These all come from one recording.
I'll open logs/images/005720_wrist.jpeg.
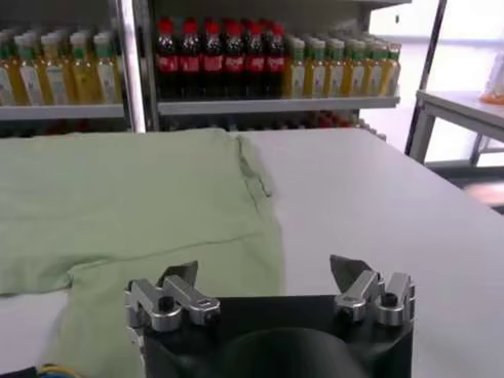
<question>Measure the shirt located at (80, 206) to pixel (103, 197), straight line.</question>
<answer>2.9 centimetres.</answer>
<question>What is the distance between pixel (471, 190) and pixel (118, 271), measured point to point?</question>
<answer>243.4 centimetres.</answer>
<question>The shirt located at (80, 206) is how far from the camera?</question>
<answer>40.8 centimetres.</answer>
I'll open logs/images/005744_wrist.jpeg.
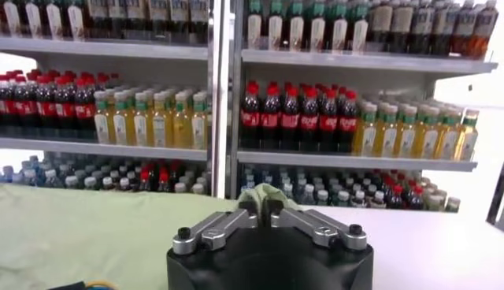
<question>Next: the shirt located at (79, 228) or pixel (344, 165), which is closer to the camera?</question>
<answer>The shirt located at (79, 228).</answer>
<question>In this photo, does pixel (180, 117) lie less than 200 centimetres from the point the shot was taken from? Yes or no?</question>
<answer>Yes.</answer>
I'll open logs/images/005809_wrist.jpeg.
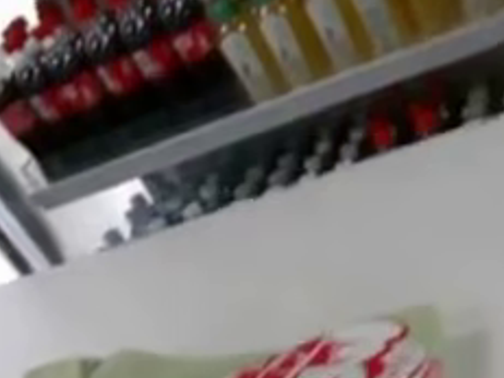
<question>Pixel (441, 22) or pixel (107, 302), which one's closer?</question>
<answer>Pixel (107, 302).</answer>
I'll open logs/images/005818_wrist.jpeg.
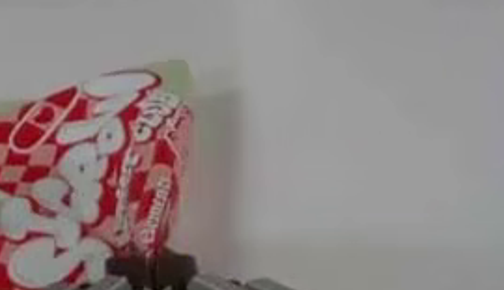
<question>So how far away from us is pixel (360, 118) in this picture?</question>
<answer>28.2 centimetres.</answer>
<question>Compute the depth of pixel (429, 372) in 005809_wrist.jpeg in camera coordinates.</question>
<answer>28.9 centimetres.</answer>
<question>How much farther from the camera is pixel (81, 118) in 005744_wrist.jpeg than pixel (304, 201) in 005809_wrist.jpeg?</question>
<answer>39.1 centimetres.</answer>
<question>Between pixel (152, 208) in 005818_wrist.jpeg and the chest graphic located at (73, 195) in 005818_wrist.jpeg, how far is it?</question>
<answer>3.7 centimetres.</answer>
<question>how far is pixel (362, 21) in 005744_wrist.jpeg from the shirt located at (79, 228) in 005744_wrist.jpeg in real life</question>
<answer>96.1 centimetres.</answer>
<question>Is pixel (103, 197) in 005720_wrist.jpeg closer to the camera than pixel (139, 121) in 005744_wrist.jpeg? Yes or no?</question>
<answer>Yes.</answer>
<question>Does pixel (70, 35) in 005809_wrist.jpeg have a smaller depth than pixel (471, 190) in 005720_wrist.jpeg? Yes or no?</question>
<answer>Yes.</answer>
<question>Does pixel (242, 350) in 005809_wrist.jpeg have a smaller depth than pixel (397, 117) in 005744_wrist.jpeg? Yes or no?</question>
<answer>Yes.</answer>
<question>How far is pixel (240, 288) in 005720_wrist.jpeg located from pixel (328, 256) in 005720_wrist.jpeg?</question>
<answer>9.9 centimetres.</answer>
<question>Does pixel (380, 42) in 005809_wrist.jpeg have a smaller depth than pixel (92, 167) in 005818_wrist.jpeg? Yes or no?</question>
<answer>No.</answer>
